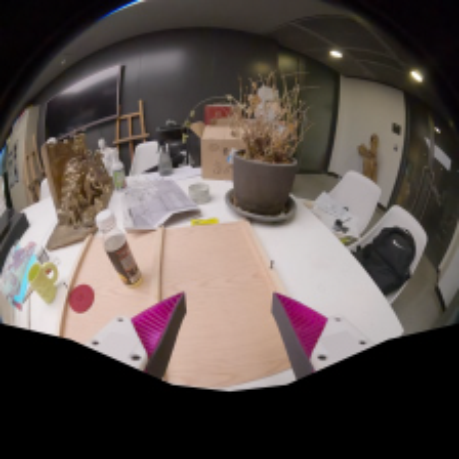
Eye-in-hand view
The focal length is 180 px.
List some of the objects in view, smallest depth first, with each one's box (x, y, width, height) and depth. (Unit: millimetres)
1. brown bottle: [96, 209, 47, 78]; 288 mm
2. wooden board: [61, 221, 230, 166]; 296 mm
3. paper sheet: [123, 180, 76, 50]; 659 mm
4. cardboard box: [186, 121, 60, 59]; 796 mm
5. white chair: [328, 170, 53, 64]; 1140 mm
6. white chair: [129, 141, 31, 35]; 1550 mm
7. brown carved sculpture: [359, 133, 20, 49]; 2276 mm

